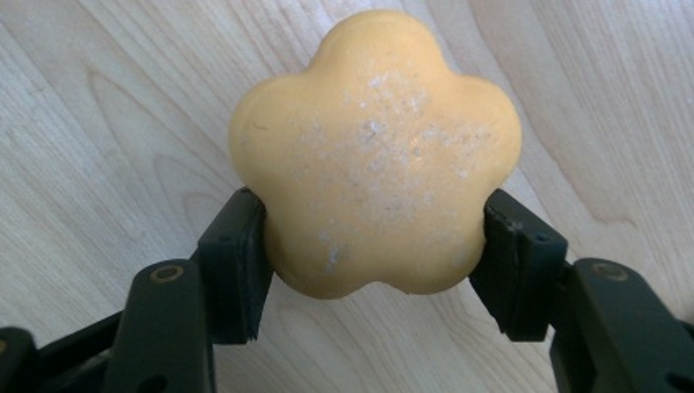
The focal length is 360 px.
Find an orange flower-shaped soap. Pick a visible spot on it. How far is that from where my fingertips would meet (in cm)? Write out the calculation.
Where the fingertips would meet: pixel (374, 217), depth ≈ 11.2 cm
Orange flower-shaped soap: pixel (374, 138), depth ≈ 6.6 cm
Forward = object depth − fingertip depth = 6.6 − 11.2 = -4.6 cm
Right of the fingertips ≈ -0.4 cm
Down from the fingertips ≈ -1.7 cm
Total distance = √(forward² + right² + down²) = √((-4.6)² + (-0.4)² + (-1.7)²) = 4.9 cm
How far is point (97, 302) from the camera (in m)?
0.121
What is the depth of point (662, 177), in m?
0.136
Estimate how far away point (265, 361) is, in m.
0.134
